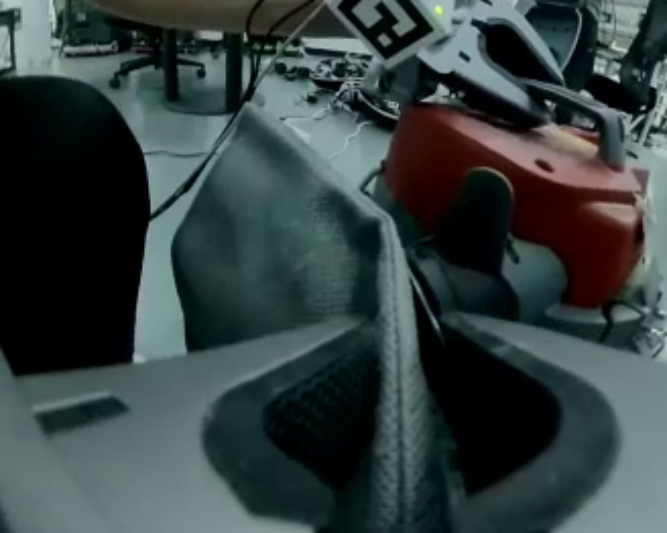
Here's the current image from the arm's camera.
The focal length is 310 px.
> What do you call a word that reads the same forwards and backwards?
It is called a palindrome.
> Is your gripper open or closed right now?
My gripper is closed, pinching a piece of grey fabric.
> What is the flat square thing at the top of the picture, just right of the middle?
It is a black-and-white square marker with a blocky pattern.
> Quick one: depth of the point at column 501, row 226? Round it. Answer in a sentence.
I'd estimate 13 cm.
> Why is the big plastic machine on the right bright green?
It's red, not green.
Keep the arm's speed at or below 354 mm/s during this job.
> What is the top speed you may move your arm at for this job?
I may move my arm at up to 354 mm/s.
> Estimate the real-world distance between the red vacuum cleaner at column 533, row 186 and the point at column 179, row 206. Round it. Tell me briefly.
Around 88 cm.
